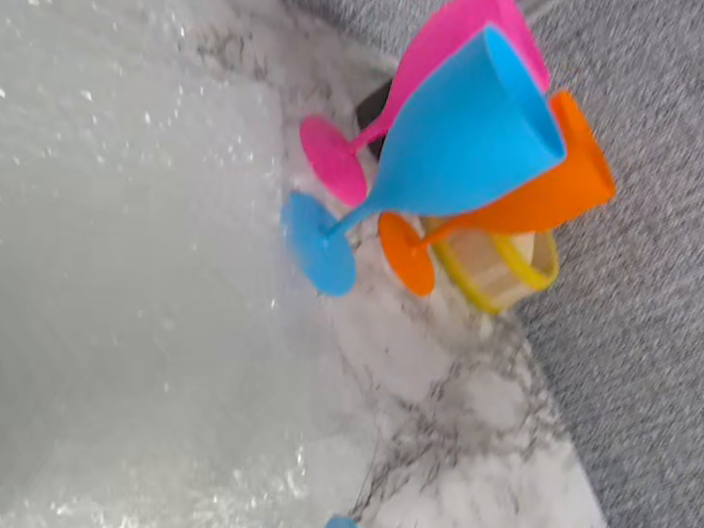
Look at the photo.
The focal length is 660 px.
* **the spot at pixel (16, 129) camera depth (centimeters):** 29.0
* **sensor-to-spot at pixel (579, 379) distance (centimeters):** 72.5
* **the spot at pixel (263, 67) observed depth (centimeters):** 48.5
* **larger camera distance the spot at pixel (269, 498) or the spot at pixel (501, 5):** spot at pixel (501, 5)
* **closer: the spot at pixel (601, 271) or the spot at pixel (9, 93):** spot at pixel (9, 93)
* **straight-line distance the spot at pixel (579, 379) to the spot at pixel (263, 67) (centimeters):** 47.4
